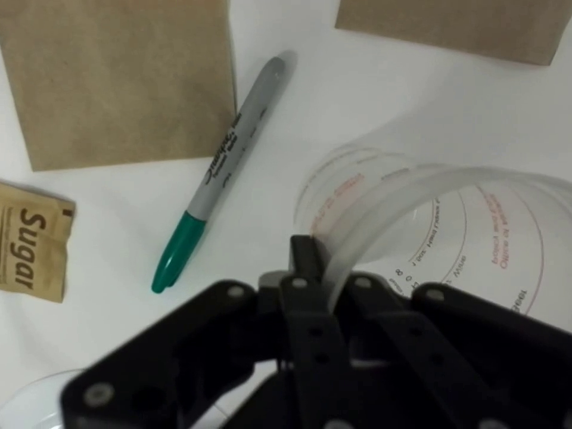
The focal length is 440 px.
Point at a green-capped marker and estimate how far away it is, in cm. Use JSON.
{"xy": [225, 160], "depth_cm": 21.1}
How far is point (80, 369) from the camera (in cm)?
26.3
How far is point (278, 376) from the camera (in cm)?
9.5
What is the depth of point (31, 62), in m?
0.20
